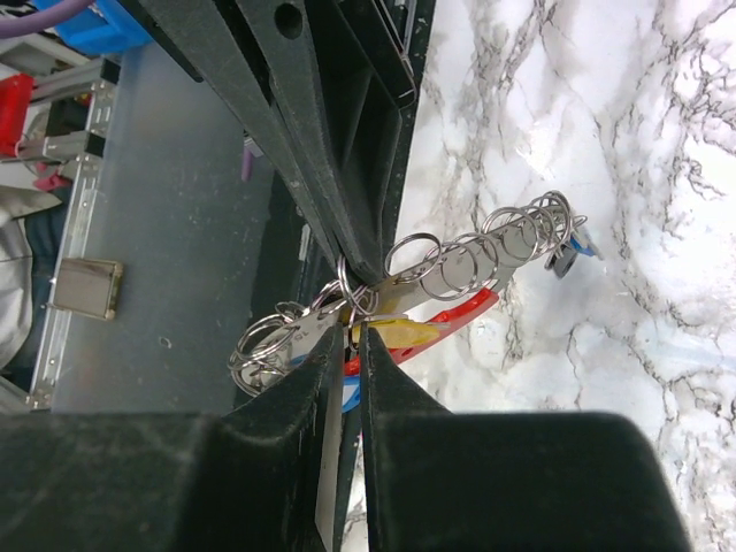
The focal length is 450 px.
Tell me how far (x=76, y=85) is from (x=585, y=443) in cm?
91.1

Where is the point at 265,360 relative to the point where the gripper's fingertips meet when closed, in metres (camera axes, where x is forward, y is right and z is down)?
(0.007, -0.031, 0.009)

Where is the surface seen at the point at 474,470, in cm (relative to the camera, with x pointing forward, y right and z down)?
(3.1, 0.7, 1.3)

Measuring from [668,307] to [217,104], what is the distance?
50.7cm

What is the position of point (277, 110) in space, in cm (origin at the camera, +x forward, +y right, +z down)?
(14.0, -2.9, -5.2)

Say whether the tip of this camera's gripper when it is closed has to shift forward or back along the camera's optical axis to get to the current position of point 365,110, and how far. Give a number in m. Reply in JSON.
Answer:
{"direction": "forward", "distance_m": 0.027}

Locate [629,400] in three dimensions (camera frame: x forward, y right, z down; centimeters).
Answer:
(27.2, 15.7, 7.4)

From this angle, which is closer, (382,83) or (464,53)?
(382,83)

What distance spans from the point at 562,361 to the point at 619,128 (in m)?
0.159

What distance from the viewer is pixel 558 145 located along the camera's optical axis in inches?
12.45

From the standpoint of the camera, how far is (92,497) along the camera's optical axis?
0.100 ft

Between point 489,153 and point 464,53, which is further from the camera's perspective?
point 464,53

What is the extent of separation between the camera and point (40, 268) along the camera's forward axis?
0.898 meters

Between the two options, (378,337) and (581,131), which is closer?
(378,337)

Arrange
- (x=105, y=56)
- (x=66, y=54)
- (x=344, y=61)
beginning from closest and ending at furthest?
(x=344, y=61) < (x=105, y=56) < (x=66, y=54)

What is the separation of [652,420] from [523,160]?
0.623 ft

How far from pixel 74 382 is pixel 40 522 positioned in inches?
29.12

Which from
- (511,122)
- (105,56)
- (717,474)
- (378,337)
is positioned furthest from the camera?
(105,56)

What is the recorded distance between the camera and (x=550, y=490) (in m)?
0.031

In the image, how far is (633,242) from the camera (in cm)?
28.3

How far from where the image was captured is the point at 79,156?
0.681m

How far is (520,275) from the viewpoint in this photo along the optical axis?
1.045 ft

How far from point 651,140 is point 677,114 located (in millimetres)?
21

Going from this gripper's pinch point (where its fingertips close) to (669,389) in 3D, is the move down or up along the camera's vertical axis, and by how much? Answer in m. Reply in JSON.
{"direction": "down", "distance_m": 0.045}

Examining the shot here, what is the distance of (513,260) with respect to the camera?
6.90 inches

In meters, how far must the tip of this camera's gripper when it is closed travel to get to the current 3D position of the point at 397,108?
0.096

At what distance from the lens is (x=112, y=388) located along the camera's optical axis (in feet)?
1.906
